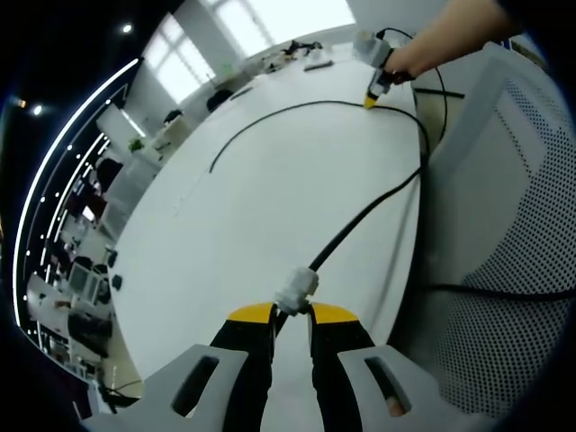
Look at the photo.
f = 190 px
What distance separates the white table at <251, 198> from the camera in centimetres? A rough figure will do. Close to 37cm.
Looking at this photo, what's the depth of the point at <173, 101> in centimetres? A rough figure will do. The depth is 296cm.
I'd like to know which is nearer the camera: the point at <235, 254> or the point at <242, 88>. The point at <235, 254> is in front.
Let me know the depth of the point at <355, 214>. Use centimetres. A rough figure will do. Roughly 26cm.
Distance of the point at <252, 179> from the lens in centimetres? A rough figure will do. I'd say 41cm.
